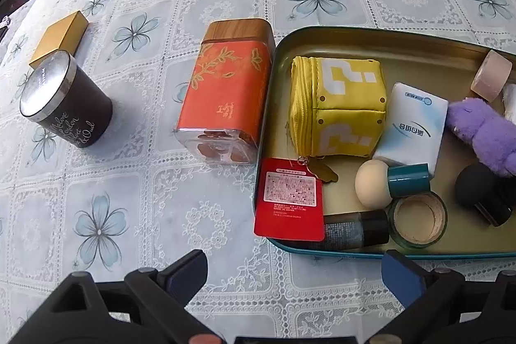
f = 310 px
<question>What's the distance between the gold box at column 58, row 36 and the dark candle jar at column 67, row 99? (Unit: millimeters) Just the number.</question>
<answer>228</answer>
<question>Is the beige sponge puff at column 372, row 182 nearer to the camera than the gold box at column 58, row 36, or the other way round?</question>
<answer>beige sponge puff</answer>
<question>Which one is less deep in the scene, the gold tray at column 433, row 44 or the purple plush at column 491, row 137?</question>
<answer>purple plush</answer>
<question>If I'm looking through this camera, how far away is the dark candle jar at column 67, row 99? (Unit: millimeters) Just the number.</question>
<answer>232</answer>
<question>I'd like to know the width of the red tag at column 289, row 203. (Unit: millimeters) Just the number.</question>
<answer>50</answer>
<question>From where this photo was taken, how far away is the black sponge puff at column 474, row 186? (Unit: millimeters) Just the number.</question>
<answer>220</answer>
